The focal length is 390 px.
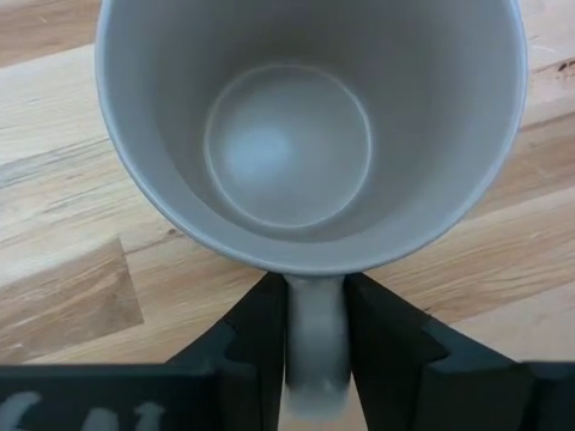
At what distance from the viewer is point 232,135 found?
143 mm

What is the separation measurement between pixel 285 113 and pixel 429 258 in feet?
0.323

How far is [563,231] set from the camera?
0.192 m

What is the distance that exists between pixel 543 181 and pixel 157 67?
0.185m

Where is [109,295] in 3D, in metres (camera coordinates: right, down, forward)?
(-0.080, 0.036, 0.172)

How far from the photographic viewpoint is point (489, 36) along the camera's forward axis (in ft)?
0.310

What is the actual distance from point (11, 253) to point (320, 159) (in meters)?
0.144

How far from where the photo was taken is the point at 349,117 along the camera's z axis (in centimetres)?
14.5

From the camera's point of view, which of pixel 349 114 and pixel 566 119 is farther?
pixel 566 119

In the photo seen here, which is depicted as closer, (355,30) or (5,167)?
(355,30)

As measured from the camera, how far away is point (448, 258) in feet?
0.612

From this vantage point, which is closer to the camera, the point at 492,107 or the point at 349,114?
the point at 492,107

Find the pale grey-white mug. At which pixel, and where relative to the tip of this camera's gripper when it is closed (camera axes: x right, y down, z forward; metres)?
[307, 120], offset (0.001, -0.056, 0.035)

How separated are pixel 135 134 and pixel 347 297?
64mm

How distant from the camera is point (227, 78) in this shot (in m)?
0.138

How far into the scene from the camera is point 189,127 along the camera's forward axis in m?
0.128

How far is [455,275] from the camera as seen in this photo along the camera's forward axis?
0.611ft

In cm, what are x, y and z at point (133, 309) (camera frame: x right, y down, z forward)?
(-7.0, 4.3, 17.3)
